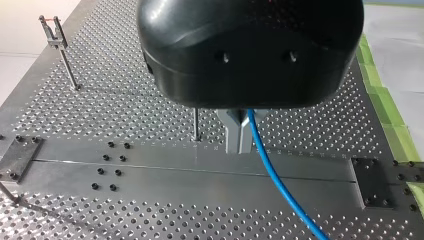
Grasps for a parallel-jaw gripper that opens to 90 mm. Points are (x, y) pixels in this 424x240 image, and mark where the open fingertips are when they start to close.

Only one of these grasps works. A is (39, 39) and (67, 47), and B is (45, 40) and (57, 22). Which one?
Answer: B

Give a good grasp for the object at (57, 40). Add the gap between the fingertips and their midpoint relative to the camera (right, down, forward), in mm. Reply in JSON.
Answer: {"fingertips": [[40, 28], [67, 35]], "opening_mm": 64, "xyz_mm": [-307, -185, 579]}

